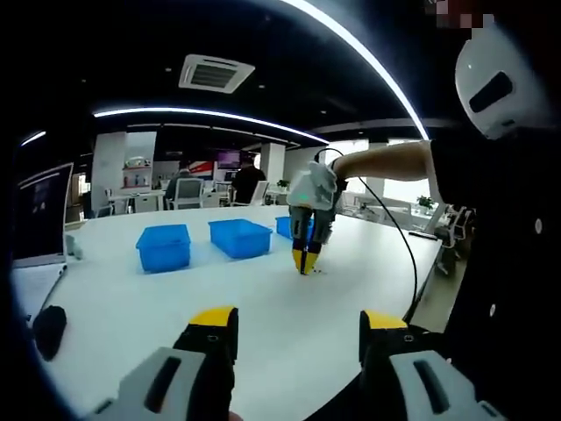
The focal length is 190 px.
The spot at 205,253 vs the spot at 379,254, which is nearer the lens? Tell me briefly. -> Going with the spot at 205,253.
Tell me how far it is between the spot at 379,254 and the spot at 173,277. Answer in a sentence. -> I'd say 51 cm.
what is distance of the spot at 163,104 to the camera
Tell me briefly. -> About 224 cm from the camera.
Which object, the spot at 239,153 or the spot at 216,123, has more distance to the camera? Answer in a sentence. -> The farther one is the spot at 239,153.
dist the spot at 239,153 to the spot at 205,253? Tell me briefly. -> Roughly 457 cm in a straight line.
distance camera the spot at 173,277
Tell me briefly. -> Around 26 cm.
